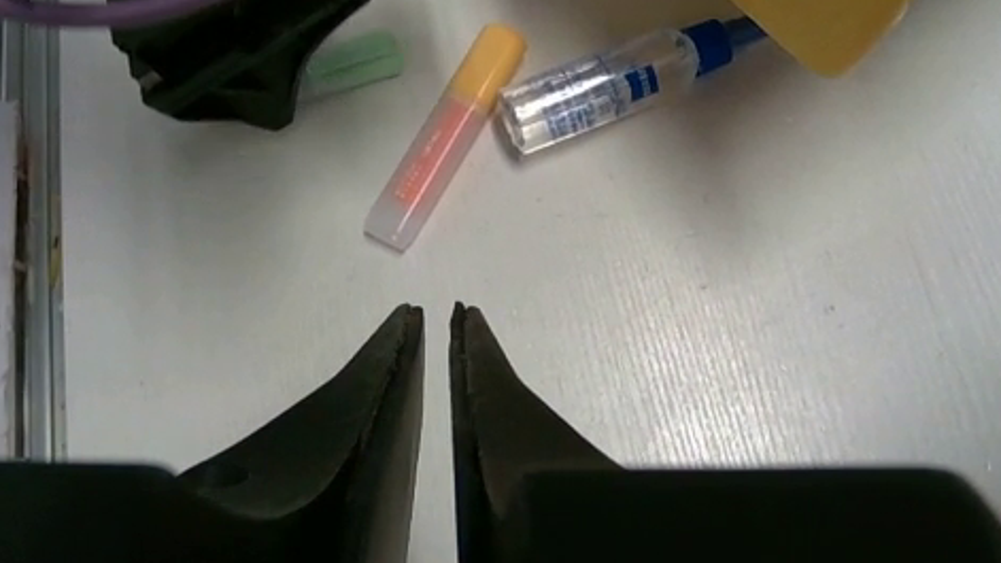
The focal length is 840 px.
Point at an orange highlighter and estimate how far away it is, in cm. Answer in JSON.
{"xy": [440, 147], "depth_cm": 38.2}
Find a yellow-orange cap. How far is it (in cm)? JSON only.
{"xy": [494, 62], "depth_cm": 39.2}
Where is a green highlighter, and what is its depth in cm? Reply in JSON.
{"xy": [360, 62], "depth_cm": 40.4}
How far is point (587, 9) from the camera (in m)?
0.41
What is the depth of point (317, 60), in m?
0.41
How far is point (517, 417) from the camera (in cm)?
9.6
